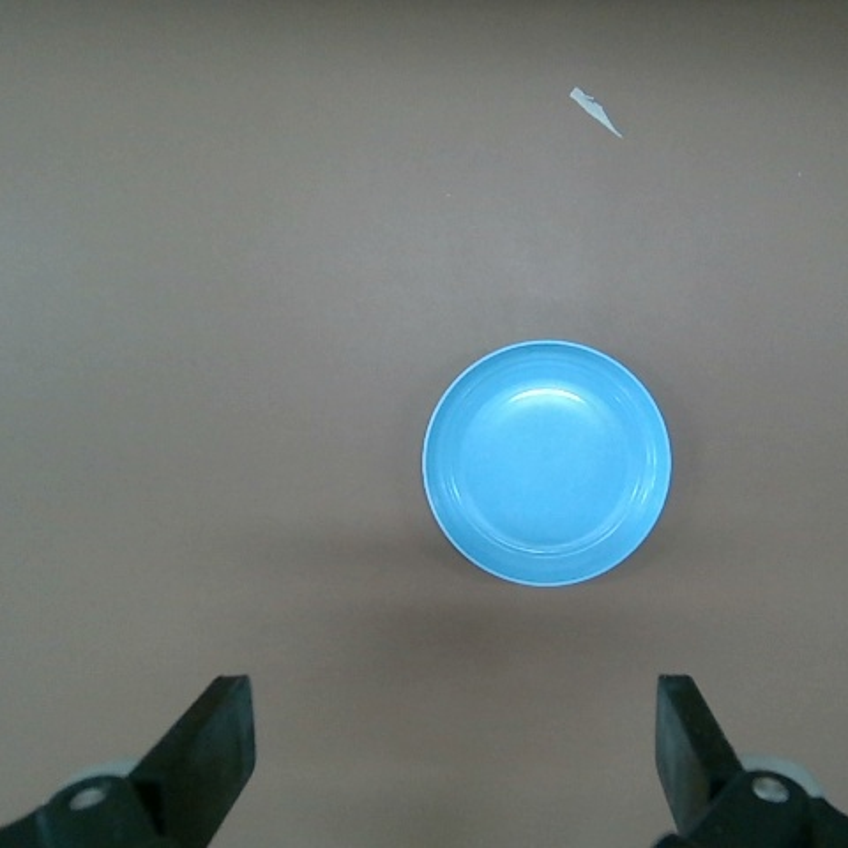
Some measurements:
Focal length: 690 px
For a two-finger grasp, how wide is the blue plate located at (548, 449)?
roughly 20 centimetres

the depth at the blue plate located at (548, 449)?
About 56 centimetres from the camera.

